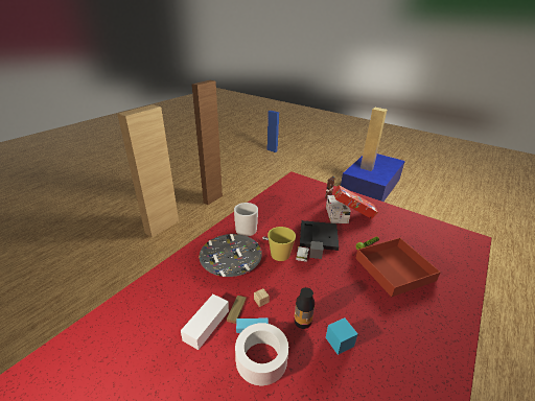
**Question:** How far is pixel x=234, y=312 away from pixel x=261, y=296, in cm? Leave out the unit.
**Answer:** 8

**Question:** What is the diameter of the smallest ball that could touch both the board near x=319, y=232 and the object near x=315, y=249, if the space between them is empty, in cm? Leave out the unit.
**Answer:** 1

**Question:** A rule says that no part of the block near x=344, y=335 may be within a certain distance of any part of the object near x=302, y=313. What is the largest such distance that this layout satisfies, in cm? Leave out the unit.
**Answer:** 4

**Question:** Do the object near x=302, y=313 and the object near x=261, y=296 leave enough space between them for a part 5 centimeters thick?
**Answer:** yep

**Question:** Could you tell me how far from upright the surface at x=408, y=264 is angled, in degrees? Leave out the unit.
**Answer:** 89

